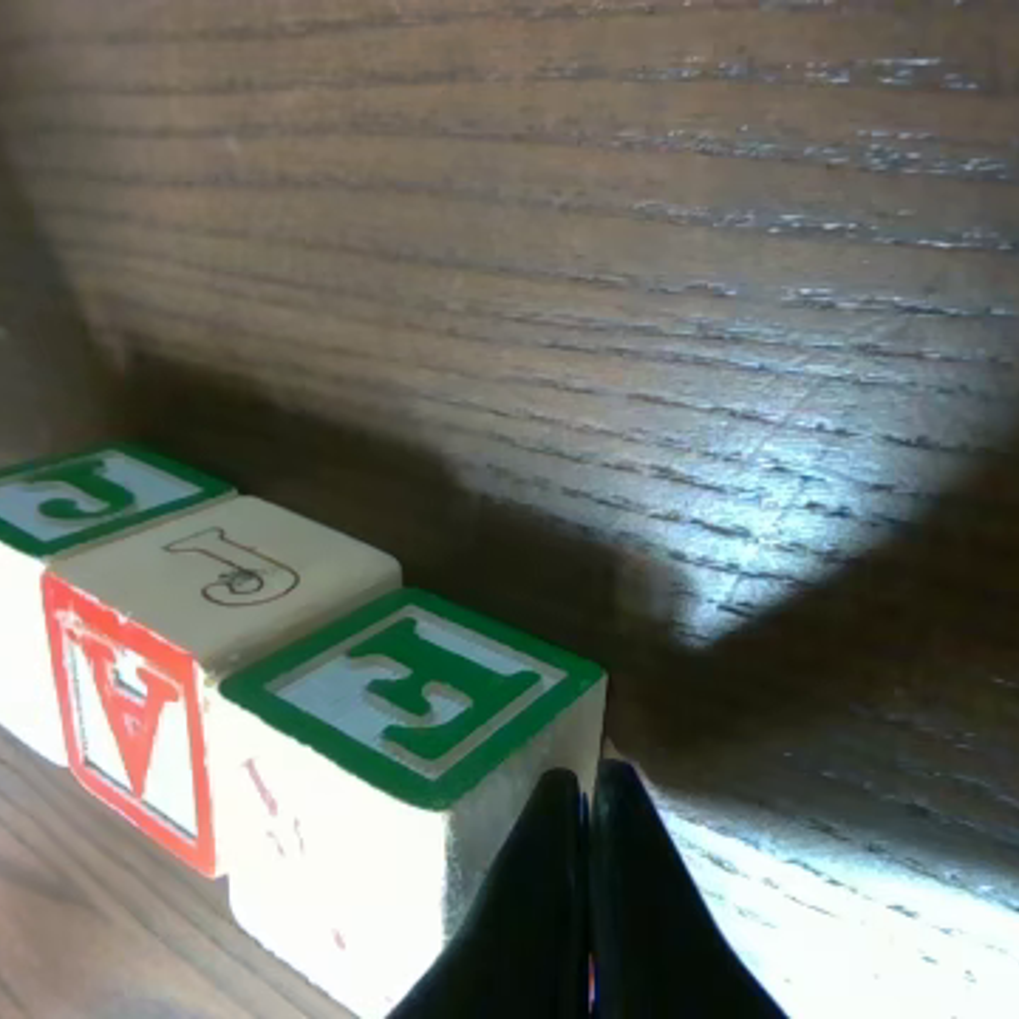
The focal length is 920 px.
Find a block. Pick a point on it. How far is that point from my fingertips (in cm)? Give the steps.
Where the fingertips would meet: pixel (567, 843), depth ≈ 9.5 cm
Block: pixel (397, 723), depth ≈ 8.8 cm
Forward = object depth - fingertip depth = 8.8 - 9.5 = -0.7 cm
Right of the fingertips ≈ -1.6 cm
Down from the fingertips ≈ -1.4 cm
Total distance = sqrt(forward^2 + right^2 + down^2) = sqrt((-0.7)^2 + (-1.6)^2 + (-1.4)^2) = 2.2 cm
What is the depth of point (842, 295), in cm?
7.6
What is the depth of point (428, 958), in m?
0.084
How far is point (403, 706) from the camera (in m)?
0.090
